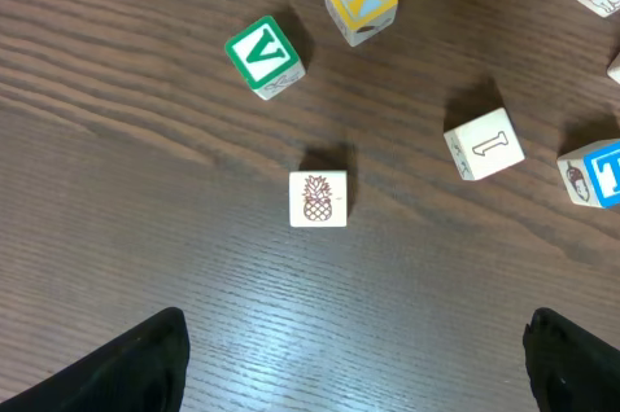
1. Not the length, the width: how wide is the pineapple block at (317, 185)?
0.030 metres
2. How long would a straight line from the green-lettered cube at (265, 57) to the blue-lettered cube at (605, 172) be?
0.190 metres
